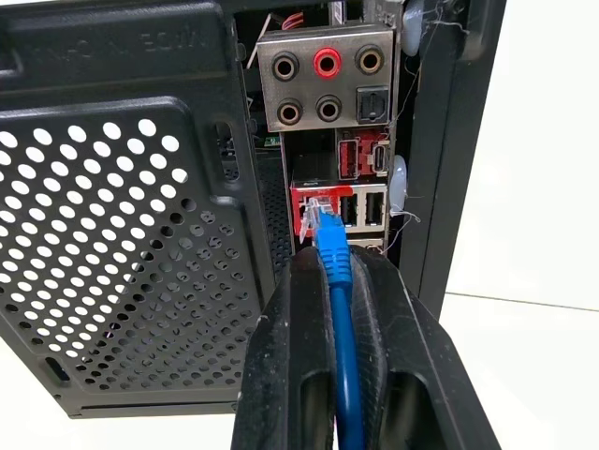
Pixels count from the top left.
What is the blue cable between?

The black gripper fingers

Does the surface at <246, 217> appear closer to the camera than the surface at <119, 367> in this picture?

yes

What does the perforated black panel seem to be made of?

Black-painted metal

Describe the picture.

A black gripper holds a blue network cable in front of the ports on the back of a black computer case.

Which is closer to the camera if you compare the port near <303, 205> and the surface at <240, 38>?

the surface at <240, 38>

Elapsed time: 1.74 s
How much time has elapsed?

1.74 s

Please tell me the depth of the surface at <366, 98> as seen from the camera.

10.4 centimetres

